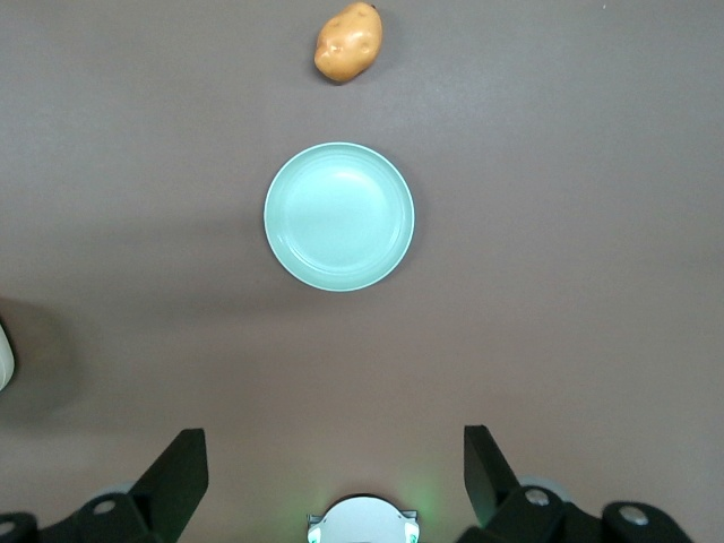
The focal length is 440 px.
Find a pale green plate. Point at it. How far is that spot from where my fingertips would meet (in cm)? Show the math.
Where the fingertips would meet: at (339, 422), depth ≈ 15.5 cm
Pale green plate: at (339, 216), depth ≈ 58.9 cm
Ahead = object depth - fingertip depth = 58.9 - 15.5 = 43.4 cm
Right of the fingertips ≈ -2.7 cm
Down from the fingertips ≈ -12.8 cm
Straight-line distance = √(ahead² + right² + down²) = √(43.4² + (-2.7)² + (-12.8)²) = 45.3 cm
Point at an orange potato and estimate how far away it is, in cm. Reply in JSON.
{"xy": [348, 43], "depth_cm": 49.2}
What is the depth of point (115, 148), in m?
0.567
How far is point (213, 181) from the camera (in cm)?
58.1
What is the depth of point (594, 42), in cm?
54.4
